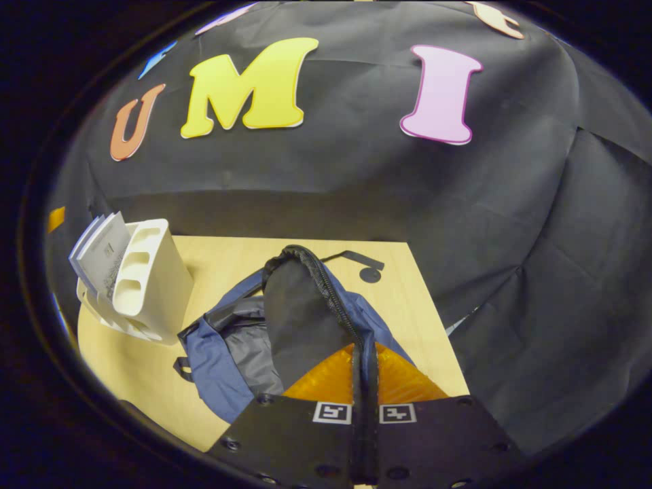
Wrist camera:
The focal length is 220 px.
Q1. I need the actual distance from point (436, 332) to point (466, 356), not the on-screen one. Reply in plain English.
A1. Close to 60.0 centimeters.

Q2. Please tell me the depth of point (372, 238) as seen from the camera. Reply in plain English.
A2. Approximately 67.0 centimeters.

Q3. Please identify which of point (466, 356) and point (395, 98) is nearest the camera. Reply in plain English.
A3. Point (395, 98) is closer to the camera.

Q4. How far does the camera sit from point (436, 332)? Reply in plain English.
A4. It's about 42.0 centimeters away.

Q5. Depth estimate for point (384, 189), please. Reply in plain English.
A5. Roughly 53.4 centimeters.

